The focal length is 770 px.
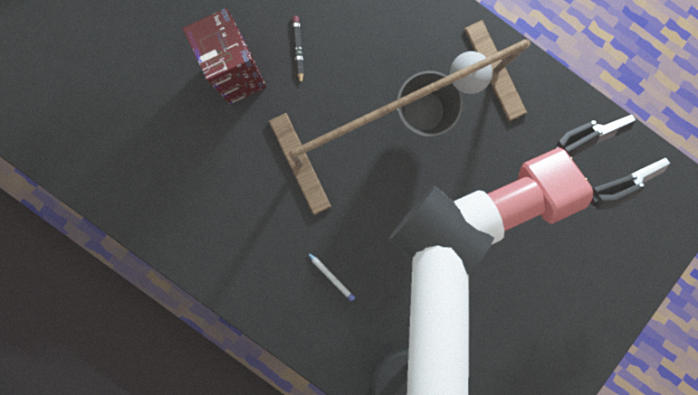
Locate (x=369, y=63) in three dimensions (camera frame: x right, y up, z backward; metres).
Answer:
(0.032, 0.208, -1.192)

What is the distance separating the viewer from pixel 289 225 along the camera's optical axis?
1184mm

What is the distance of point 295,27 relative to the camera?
46.50 inches

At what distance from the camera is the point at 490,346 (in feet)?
3.885

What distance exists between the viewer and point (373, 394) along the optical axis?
3.764 feet

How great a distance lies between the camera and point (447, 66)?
1.193 meters

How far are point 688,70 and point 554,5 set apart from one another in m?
0.381

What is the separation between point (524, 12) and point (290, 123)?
3.288 ft

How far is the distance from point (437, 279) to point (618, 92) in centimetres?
125.4

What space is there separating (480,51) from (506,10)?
824 millimetres

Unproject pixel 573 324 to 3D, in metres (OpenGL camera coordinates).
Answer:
(0.348, -0.198, -1.187)

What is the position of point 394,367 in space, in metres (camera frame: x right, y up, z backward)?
(0.067, -0.254, -1.146)

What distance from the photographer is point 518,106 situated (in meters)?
1.182

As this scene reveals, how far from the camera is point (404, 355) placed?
3.763 ft

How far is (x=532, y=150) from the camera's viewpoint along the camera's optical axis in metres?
1.192

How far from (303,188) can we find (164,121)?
0.238 metres

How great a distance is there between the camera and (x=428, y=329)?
0.867 metres

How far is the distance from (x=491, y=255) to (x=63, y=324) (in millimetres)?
747
